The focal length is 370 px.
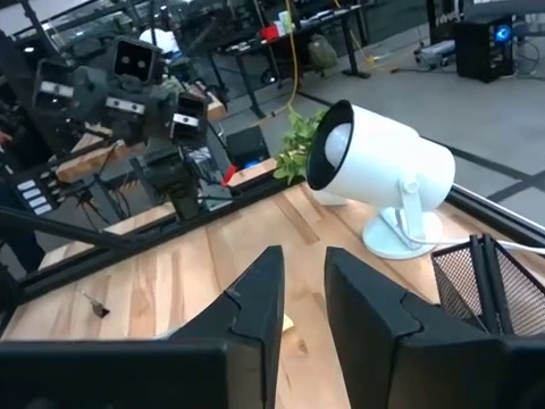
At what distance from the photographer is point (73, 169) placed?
1600 mm

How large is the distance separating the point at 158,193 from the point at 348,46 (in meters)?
4.633

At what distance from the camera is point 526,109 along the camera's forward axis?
2481 mm

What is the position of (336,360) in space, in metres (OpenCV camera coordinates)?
(0.065, 0.158, 0.374)

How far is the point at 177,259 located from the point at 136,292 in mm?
86

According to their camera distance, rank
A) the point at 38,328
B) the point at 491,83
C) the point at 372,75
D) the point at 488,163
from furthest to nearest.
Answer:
1. the point at 372,75
2. the point at 491,83
3. the point at 488,163
4. the point at 38,328

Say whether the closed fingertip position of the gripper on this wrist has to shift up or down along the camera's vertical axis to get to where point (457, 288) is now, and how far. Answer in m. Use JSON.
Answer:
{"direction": "down", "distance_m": 0.055}

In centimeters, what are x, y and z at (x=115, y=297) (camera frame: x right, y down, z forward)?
(-25.8, 15.2, 60.7)

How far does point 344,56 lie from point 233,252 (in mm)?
5256

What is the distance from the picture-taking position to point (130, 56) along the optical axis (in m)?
0.429

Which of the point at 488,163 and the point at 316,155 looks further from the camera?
the point at 488,163

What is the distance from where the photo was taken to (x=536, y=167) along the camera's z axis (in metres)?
1.909

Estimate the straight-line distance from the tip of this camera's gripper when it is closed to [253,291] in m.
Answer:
0.036

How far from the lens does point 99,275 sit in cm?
68.4

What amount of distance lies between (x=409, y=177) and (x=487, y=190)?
5.757ft

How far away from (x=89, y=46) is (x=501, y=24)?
3456mm

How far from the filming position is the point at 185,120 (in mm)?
453

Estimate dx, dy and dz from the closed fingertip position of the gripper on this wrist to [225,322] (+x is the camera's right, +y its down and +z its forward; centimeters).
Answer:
(-2.0, 0.2, -4.6)

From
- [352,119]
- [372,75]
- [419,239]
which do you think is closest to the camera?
[352,119]

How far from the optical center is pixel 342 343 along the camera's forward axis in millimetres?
90

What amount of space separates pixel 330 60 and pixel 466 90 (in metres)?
2.244

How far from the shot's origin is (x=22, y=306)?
0.678m

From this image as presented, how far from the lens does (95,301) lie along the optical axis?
0.588 meters

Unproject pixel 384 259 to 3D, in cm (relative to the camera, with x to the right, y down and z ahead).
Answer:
(14.5, 7.1, 47.8)

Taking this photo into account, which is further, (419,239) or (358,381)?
(419,239)

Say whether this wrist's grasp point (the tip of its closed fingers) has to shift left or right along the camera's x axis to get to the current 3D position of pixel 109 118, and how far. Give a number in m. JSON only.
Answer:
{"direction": "left", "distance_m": 0.195}

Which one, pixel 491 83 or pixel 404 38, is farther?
pixel 404 38
